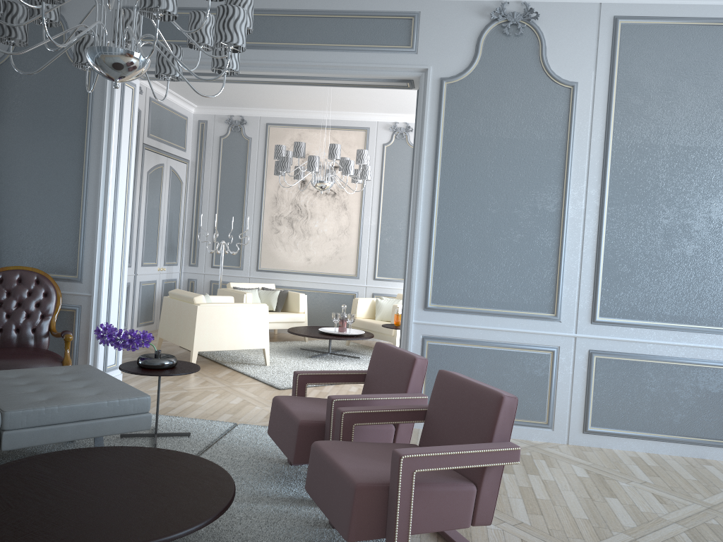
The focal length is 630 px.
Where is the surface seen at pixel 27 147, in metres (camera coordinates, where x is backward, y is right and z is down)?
(-4.24, -2.26, -0.76)

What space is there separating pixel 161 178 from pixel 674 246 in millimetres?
5460

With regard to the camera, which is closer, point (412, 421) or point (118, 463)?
point (118, 463)

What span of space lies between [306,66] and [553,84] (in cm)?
154

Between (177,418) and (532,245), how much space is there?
2367mm

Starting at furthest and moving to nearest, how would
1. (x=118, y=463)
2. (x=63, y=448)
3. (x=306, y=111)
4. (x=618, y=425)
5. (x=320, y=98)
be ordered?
(x=306, y=111) > (x=320, y=98) > (x=618, y=425) > (x=63, y=448) > (x=118, y=463)

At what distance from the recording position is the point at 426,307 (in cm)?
388

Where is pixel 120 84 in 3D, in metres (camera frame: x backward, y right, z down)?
(-4.22, -1.62, -1.18)

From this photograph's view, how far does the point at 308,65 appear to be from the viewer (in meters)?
3.98

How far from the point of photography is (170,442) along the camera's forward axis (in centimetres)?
328

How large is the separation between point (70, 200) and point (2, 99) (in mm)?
851

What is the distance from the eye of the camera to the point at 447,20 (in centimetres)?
387

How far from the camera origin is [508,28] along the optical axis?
3818mm

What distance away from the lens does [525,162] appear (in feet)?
12.5

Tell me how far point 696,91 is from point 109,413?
3604 mm

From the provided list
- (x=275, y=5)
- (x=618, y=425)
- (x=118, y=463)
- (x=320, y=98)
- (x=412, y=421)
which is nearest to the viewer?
(x=118, y=463)

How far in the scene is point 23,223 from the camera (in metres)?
4.24

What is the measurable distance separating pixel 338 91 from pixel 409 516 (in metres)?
5.34

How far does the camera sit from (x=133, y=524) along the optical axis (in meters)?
1.82

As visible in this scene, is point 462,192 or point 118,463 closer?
point 118,463

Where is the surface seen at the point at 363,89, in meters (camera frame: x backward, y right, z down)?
(-6.47, 0.03, -1.76)

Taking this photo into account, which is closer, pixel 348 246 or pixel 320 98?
pixel 320 98

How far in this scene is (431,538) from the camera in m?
2.40
